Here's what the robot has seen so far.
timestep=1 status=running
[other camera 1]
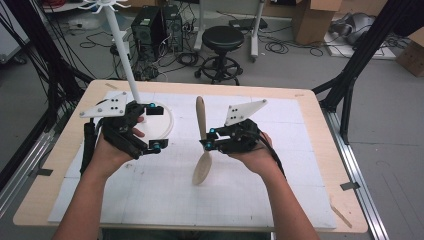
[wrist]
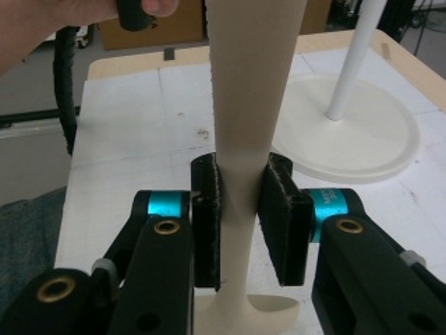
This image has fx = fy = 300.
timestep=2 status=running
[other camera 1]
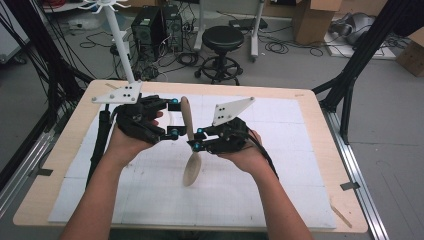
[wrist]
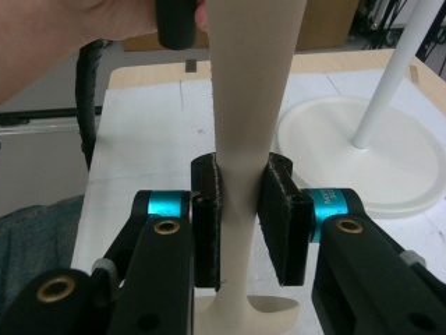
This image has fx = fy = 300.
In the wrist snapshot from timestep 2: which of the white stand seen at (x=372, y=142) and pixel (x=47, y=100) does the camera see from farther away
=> Pixel (x=47, y=100) is deeper.
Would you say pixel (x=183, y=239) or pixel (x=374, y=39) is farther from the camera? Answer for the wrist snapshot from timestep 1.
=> My answer is pixel (x=374, y=39).
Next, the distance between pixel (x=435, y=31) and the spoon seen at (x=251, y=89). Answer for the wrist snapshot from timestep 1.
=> ~285.2 cm
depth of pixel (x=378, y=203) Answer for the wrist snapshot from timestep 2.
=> Pixel (x=378, y=203) sits about 33.7 cm away.
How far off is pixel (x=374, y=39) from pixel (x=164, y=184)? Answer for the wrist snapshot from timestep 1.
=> About 54.3 cm, straight-line.
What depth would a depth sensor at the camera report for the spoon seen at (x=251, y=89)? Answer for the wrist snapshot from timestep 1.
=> It's 6.8 cm away.
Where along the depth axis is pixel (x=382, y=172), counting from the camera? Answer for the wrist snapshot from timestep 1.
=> Depth: 34.9 cm.
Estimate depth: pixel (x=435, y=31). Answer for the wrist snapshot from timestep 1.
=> About 226.7 cm from the camera.
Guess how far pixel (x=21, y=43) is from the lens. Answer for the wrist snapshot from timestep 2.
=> It's about 22.5 cm away.
